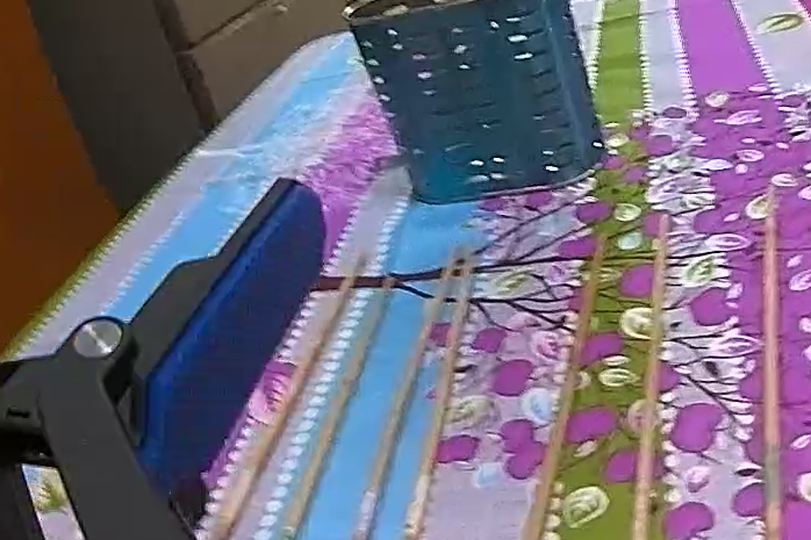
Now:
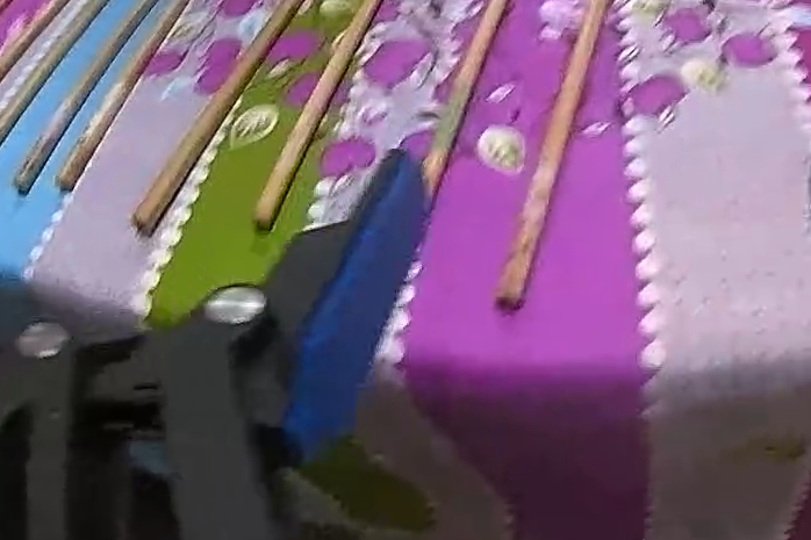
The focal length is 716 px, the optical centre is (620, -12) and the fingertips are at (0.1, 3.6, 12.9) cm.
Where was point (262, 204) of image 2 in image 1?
out of view
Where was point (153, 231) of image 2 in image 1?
out of view
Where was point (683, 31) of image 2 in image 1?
out of view
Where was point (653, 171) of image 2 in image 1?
out of view
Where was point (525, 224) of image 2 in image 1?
out of view
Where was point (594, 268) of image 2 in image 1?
out of view
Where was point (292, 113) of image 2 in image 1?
[620, 490]
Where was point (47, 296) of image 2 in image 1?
out of view
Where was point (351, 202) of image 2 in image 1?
out of view
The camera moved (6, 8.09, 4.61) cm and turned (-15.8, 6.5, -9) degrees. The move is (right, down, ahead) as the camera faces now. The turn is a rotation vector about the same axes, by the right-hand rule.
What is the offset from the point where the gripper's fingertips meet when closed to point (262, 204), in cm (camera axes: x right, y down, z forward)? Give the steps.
Match in image 1: out of view, so can't triangulate
Estimated depth ≈ 19.0 cm
Right of the camera ≈ -10.9 cm
Down from the camera ≈ 6.6 cm
From the fingertips = (right, down, depth) − fingertips = (-10.9, 6.6, 19.0) − (0.1, 3.6, 12.9) = (-11.0, 3.0, 6.1) cm
If I closed now, would that point be between the fingertips? no
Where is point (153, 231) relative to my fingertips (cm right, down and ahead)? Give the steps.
Match in image 1: out of view, so can't triangulate
Estimated depth ≈ 18.2 cm
Right of the camera ≈ -14.8 cm
Down from the camera ≈ 7.7 cm
From the fingertips = (right, down, depth) − fingertips = (-14.8, 7.7, 18.2) − (0.1, 3.6, 12.9) = (-14.9, 4.1, 5.3) cm
If I closed now, would that point be between the fingertips? no
